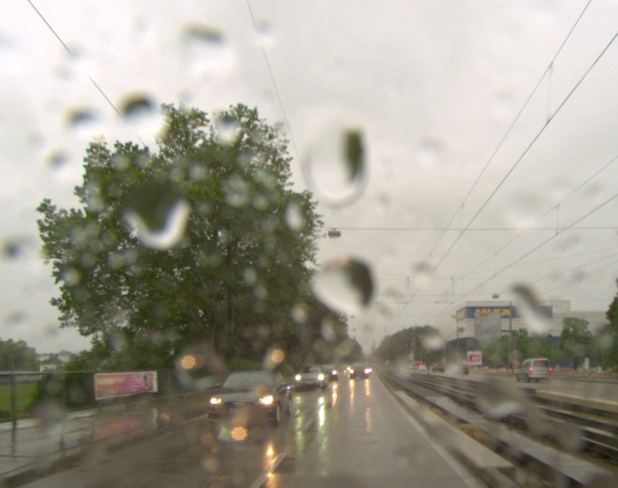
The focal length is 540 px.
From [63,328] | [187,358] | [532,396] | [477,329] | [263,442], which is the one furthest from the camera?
[477,329]

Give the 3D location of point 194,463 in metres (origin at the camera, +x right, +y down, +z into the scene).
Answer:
(-1.90, 3.60, 8.53)

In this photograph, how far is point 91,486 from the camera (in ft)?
23.4

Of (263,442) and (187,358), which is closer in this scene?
(263,442)

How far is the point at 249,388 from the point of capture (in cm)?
1254

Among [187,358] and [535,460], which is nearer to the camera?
[535,460]

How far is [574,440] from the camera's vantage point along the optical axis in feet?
30.8

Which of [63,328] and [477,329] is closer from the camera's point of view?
[63,328]

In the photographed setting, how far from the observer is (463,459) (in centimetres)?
709

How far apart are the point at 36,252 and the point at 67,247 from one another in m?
1.94

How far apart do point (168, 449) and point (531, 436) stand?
7.75 meters

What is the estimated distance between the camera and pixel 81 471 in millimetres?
8389

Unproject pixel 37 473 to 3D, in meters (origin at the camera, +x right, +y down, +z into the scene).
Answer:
(-3.91, 3.29, 7.58)

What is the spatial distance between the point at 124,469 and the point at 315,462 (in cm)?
300

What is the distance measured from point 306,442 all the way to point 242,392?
2617 millimetres

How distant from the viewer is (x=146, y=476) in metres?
7.57

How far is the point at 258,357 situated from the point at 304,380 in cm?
2206

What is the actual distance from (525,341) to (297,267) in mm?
53294

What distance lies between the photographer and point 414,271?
3339 cm

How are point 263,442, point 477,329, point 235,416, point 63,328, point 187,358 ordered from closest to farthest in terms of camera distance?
point 263,442 < point 235,416 < point 63,328 < point 187,358 < point 477,329

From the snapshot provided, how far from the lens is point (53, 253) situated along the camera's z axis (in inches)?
1175

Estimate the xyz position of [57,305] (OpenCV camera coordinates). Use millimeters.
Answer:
(-13802, 3627, 31211)

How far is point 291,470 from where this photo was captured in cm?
760
